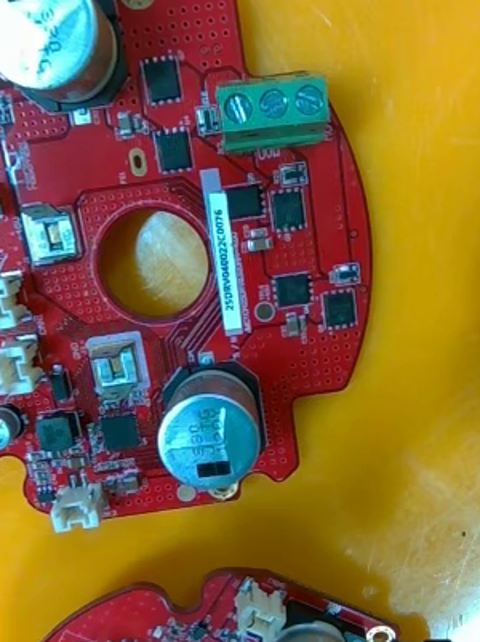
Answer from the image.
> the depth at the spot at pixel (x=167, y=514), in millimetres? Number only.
126
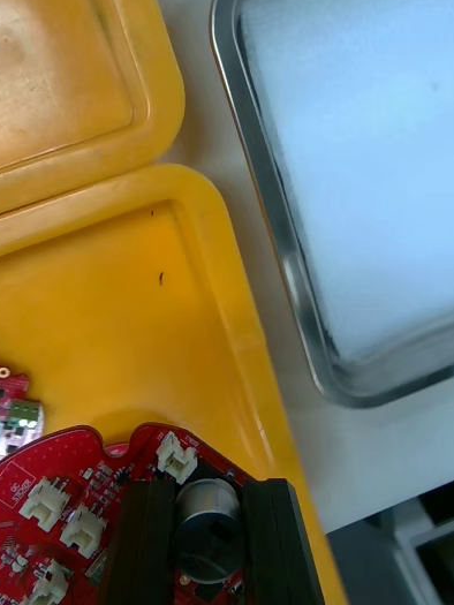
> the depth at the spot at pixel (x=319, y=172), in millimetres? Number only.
259
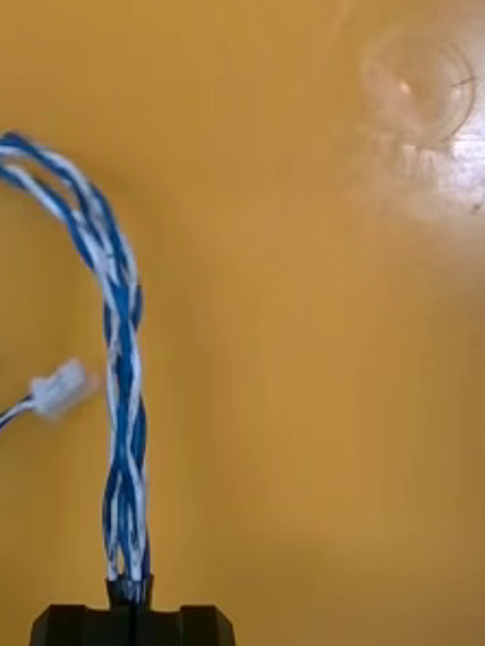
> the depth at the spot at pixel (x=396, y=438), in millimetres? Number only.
135
